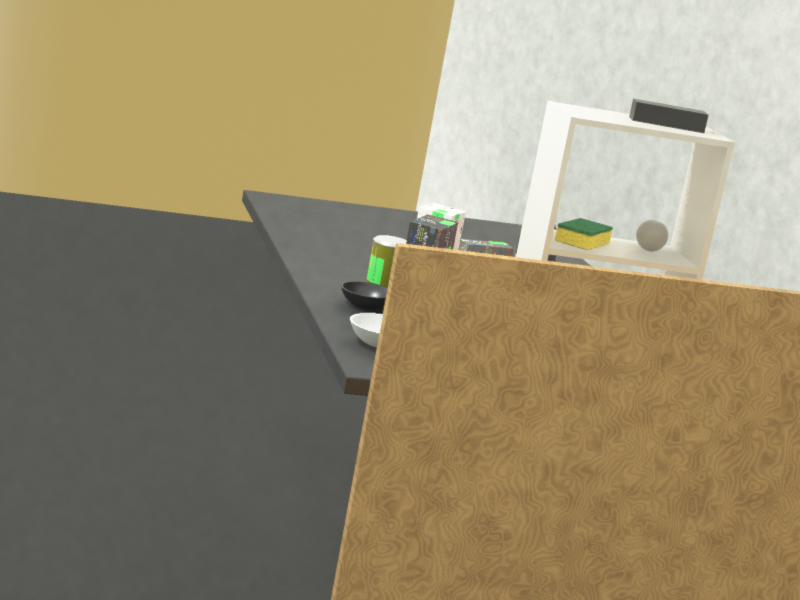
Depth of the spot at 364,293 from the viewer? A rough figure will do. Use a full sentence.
From the viewpoint of this photo, the spot at 364,293 is 10 feet away.
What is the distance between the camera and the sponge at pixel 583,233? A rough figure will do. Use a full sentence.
Along the camera's viewing axis, the sponge at pixel 583,233 is 9 feet out.
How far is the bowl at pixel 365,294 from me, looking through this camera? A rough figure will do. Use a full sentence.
Measured from the camera, the bowl at pixel 365,294 is 10 feet away.
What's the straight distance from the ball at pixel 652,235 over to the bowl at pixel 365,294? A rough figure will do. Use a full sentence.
The real-world distance between the ball at pixel 652,235 and the bowl at pixel 365,294 is approximately 2 feet.
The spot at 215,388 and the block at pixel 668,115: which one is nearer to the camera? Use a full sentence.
When the spot at 215,388 and the block at pixel 668,115 are compared by distance to the camera, the closer is the block at pixel 668,115.
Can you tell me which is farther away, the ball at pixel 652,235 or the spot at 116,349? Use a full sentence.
Between the ball at pixel 652,235 and the spot at 116,349, the object deeper in the scene is the spot at 116,349.
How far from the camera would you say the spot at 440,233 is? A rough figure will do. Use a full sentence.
The camera sees the spot at 440,233 at a depth of 10 feet.
